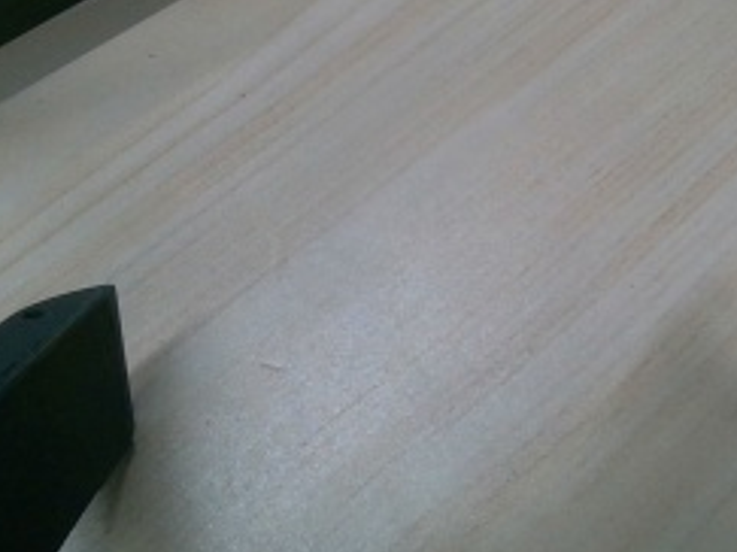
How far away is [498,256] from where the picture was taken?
139mm

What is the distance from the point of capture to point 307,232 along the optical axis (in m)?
0.142

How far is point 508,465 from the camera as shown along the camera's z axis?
0.120m

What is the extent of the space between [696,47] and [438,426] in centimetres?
11.9

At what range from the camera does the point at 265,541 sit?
0.115 metres

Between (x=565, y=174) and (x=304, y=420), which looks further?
(x=565, y=174)

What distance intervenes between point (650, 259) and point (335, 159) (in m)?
0.072

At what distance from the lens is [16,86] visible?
0.161m

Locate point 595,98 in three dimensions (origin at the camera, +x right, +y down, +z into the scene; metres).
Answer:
(0.055, -0.043, 0.158)

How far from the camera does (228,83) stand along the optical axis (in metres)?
0.160

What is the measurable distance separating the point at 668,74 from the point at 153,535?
154 millimetres

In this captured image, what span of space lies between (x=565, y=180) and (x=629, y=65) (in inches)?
1.58

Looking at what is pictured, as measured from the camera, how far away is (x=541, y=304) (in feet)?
0.440

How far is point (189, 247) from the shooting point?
14.1 cm

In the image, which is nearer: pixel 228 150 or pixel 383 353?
pixel 383 353

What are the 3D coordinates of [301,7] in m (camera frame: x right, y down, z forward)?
(-0.017, -0.070, 0.172)

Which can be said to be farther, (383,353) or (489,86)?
(489,86)

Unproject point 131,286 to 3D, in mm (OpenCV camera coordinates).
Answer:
(-49, 2, 137)

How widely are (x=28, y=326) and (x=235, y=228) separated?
0.065 meters

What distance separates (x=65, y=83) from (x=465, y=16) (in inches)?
4.01

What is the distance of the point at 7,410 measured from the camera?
7.0 cm
